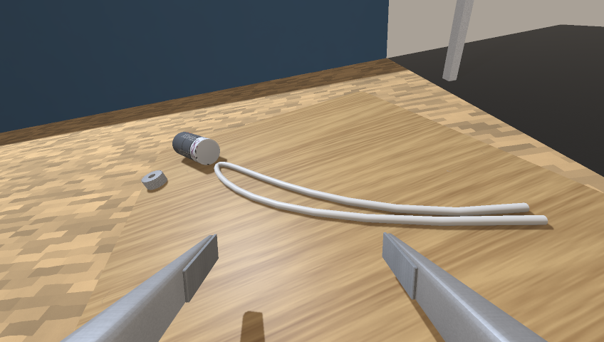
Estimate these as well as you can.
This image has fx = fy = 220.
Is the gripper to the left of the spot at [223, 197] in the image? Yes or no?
No
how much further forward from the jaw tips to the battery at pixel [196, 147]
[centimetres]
14.1cm
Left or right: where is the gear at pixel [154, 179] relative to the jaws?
Left
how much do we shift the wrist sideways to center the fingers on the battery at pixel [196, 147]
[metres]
Left 0.122m
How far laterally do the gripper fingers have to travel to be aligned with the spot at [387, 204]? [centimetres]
Right 6.6cm
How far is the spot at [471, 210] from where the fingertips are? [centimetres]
12.0cm
